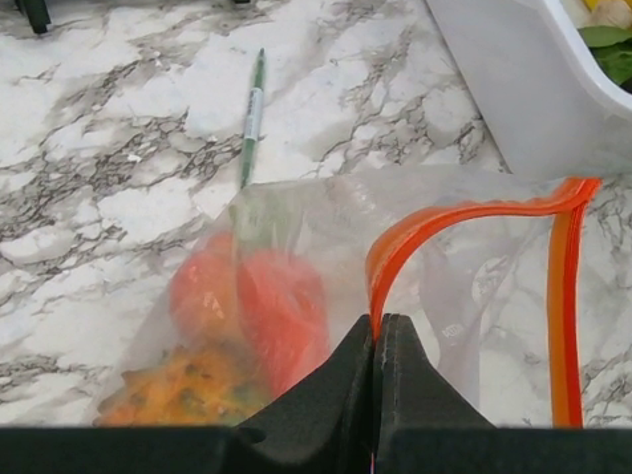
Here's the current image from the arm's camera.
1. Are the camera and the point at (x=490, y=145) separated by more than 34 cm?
Yes
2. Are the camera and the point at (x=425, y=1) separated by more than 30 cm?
Yes
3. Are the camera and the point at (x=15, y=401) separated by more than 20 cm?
Yes
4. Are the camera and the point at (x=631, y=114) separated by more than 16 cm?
Yes
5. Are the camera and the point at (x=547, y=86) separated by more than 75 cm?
No
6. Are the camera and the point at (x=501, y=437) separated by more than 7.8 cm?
No
